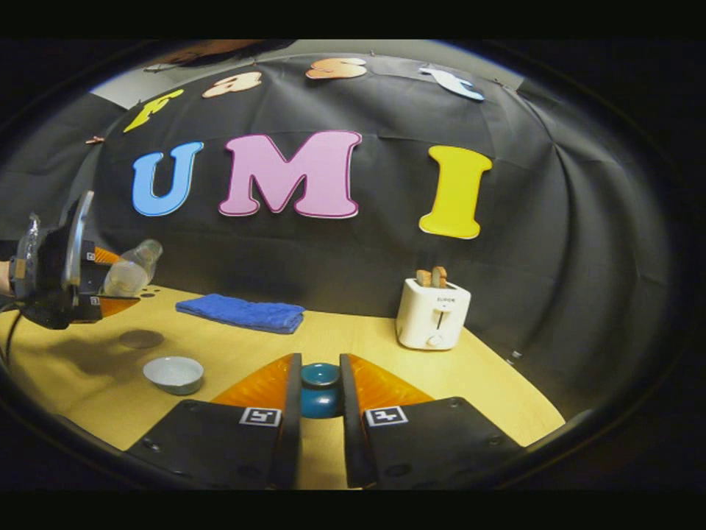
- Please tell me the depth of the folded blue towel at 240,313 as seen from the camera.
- About 497 mm
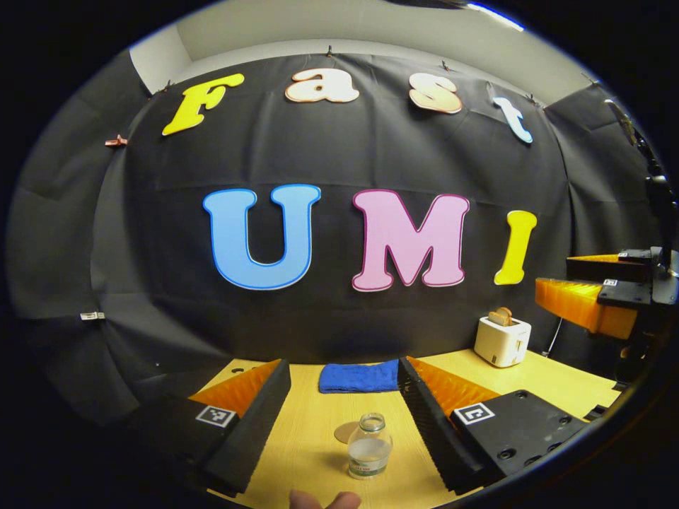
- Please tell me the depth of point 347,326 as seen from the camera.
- About 660 mm
